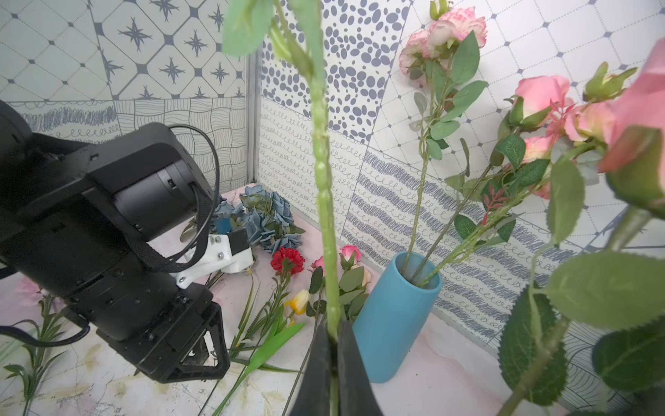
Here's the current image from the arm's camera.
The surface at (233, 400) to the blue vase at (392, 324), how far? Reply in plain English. I'd say 25.4 centimetres.
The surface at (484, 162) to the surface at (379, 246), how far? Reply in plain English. I'd say 30.0 centimetres.
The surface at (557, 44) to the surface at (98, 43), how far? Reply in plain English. I'd say 74.2 centimetres.
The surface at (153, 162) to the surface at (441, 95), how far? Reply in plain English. I'd say 34.0 centimetres.
